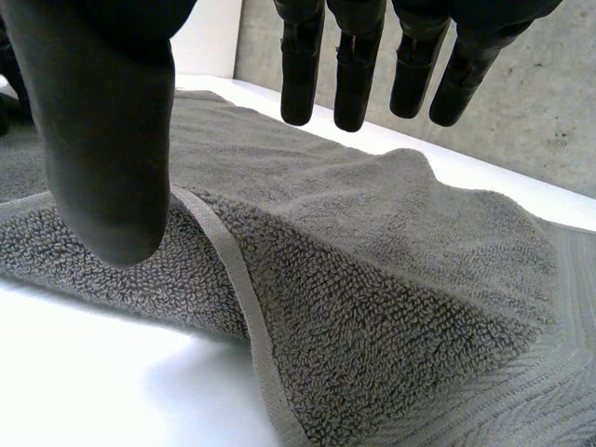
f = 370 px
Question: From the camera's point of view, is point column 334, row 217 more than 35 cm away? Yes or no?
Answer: no

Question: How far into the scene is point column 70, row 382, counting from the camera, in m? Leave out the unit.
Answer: 0.130

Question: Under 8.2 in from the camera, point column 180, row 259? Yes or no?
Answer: yes

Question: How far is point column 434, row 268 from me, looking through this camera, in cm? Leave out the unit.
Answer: 22.8

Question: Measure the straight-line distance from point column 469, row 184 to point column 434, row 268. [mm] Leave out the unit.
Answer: 312

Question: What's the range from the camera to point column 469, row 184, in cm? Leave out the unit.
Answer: 49.2

